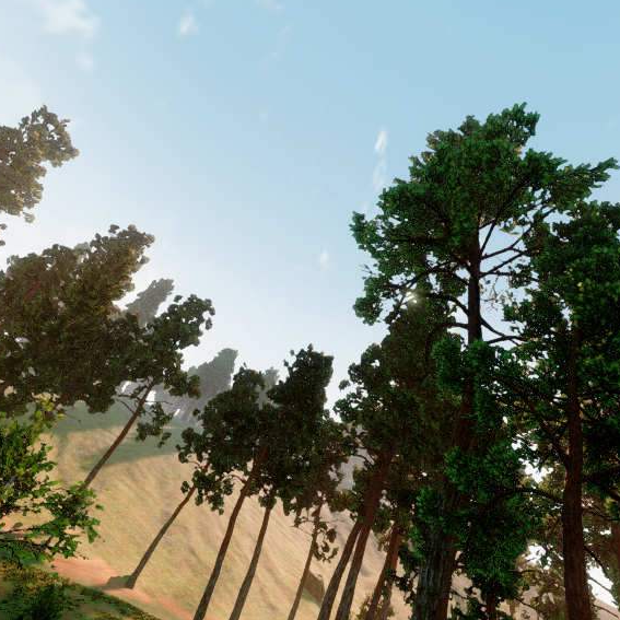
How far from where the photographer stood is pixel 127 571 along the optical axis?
3673 cm

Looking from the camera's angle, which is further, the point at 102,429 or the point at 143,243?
the point at 102,429

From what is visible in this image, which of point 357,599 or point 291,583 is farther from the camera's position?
point 357,599

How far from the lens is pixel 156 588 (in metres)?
36.4

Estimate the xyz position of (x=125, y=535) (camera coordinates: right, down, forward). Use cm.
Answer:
(-2240, 2747, 4374)

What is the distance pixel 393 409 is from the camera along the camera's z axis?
31.2 meters

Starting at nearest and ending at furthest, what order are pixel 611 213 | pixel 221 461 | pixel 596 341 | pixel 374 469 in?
1. pixel 596 341
2. pixel 611 213
3. pixel 221 461
4. pixel 374 469

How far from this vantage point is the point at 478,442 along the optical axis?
26825 mm

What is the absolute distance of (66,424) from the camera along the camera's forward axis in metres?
71.0

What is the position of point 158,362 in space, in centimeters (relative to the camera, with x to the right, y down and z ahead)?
(-1880, 653, 4430)

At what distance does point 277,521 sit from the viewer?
78161mm

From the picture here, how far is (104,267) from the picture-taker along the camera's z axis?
1906 inches

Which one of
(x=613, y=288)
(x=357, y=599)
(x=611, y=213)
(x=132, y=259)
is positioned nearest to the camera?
(x=613, y=288)

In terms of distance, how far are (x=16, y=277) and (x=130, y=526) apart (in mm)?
35619

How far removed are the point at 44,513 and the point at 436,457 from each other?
42.8 metres

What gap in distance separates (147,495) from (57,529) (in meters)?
43.4

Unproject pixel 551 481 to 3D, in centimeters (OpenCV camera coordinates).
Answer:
(2446, 1731, 3469)

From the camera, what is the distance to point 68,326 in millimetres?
42028

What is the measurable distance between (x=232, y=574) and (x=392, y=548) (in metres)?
25.1

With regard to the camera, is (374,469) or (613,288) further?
(374,469)

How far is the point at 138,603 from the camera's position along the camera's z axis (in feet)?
99.5

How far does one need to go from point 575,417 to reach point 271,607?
4824 cm

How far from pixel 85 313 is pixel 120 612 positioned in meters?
32.2
